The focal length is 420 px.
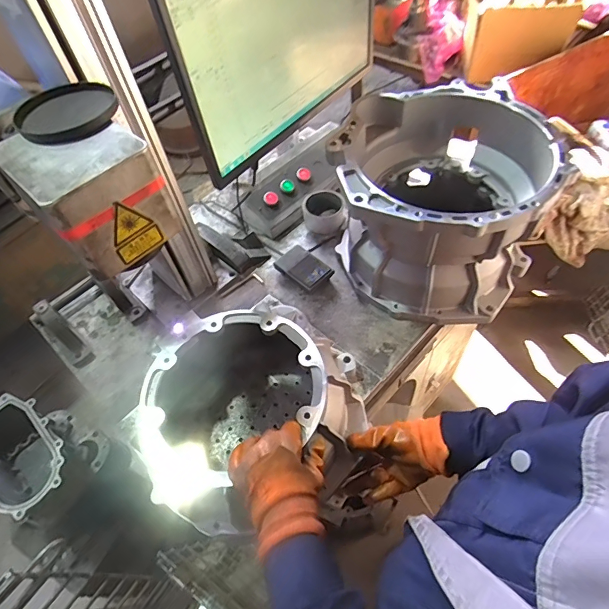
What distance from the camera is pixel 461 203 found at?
90.1 cm

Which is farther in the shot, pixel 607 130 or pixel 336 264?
pixel 607 130

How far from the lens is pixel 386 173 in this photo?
0.768m

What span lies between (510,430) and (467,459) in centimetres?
7.2

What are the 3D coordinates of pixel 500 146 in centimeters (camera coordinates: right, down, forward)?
(33.8, -27.4, 73.3)

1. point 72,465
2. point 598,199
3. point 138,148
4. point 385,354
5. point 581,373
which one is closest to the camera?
point 138,148

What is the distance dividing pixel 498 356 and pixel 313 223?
108.6cm

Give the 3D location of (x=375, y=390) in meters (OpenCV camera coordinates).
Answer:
(0.116, 0.141, 0.688)

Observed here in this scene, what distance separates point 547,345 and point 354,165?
144.1 centimetres

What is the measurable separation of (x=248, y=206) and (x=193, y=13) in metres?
0.403

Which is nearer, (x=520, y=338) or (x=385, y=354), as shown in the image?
(x=385, y=354)

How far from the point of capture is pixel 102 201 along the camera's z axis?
352 mm

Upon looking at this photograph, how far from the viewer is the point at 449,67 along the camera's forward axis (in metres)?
1.949

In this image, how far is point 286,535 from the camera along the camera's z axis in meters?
0.407

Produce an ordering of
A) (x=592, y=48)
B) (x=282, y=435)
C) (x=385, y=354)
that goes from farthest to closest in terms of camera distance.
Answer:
(x=592, y=48) → (x=385, y=354) → (x=282, y=435)

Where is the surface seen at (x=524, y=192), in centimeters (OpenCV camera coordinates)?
(36.2, -18.4, 69.5)

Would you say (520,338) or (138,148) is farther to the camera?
(520,338)

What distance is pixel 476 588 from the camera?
0.744 feet

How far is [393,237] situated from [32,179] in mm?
442

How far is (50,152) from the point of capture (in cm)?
36.3

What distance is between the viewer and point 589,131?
1.627 meters

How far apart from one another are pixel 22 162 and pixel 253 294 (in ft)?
1.625

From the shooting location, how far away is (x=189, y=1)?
1.641 feet
